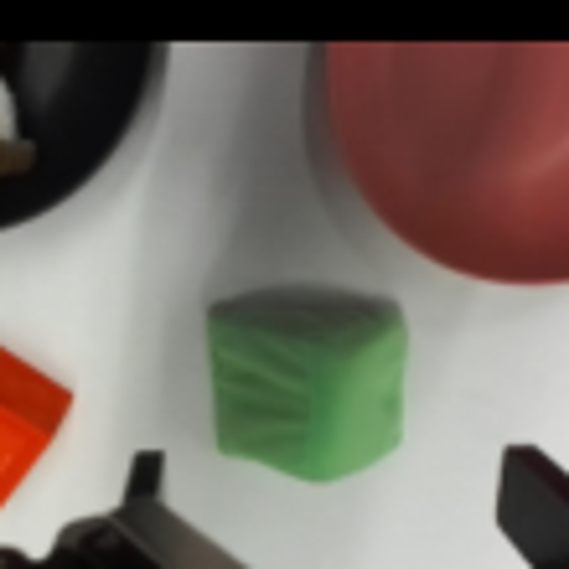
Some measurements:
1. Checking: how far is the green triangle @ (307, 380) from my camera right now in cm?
approx. 28.7 cm
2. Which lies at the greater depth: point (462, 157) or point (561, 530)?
point (462, 157)
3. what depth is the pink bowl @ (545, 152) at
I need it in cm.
approx. 31.5 cm
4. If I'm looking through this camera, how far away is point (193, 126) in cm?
approx. 30.0 cm
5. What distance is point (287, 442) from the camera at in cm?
approx. 29.6 cm
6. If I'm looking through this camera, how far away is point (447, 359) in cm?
approx. 33.8 cm
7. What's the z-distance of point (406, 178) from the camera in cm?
approx. 29.8 cm
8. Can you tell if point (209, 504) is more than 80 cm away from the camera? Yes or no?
no
